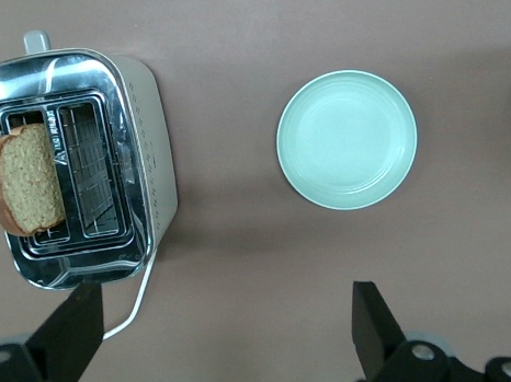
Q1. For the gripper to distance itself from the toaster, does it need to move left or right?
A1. right

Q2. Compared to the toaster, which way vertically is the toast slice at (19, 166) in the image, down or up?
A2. down

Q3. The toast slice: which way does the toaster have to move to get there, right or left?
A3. left

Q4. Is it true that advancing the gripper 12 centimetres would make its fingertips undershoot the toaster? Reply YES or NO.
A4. YES

